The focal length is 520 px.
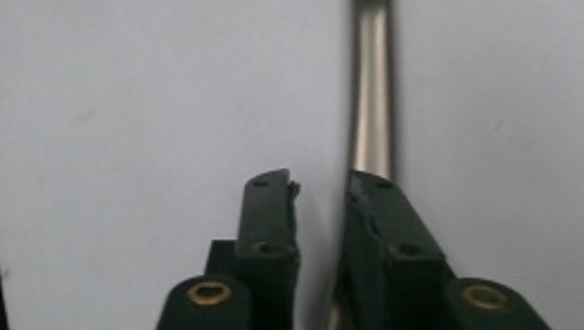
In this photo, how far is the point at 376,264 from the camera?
78 mm

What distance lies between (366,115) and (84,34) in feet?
0.268

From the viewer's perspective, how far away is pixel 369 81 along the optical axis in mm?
129

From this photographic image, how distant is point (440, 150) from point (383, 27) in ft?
0.114

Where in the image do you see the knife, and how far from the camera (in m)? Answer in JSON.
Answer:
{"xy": [371, 41], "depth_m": 0.132}

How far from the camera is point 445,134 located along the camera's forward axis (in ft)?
0.419

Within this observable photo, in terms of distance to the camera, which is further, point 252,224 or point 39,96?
point 39,96

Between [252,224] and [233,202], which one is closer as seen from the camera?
[252,224]

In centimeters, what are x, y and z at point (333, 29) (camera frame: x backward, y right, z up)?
(-13.8, 1.1, 3.6)

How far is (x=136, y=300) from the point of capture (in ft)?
0.395

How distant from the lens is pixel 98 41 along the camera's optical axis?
141 mm

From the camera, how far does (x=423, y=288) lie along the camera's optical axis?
73mm

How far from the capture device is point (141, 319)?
0.118 metres

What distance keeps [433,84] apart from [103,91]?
86 millimetres

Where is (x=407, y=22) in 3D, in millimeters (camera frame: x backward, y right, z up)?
(-136, 30, 37)

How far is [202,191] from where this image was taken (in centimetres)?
12.7
